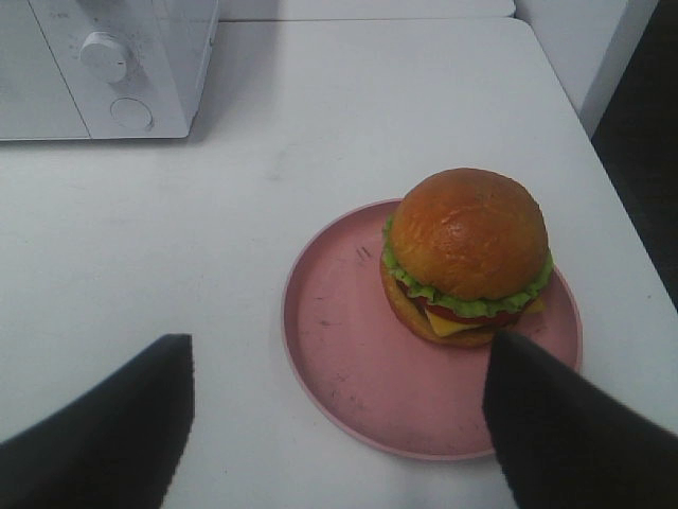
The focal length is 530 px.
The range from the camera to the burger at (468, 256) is 33 centimeters.
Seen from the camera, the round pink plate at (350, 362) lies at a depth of 38 centimeters.
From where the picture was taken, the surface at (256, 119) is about 56 centimeters away.
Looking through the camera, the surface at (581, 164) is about 52 centimeters away.
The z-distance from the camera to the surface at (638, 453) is 7 centimeters.
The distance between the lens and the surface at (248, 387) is 37 centimeters.
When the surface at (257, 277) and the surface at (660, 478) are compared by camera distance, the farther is the surface at (257, 277).
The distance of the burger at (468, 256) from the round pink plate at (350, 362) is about 12 centimeters.
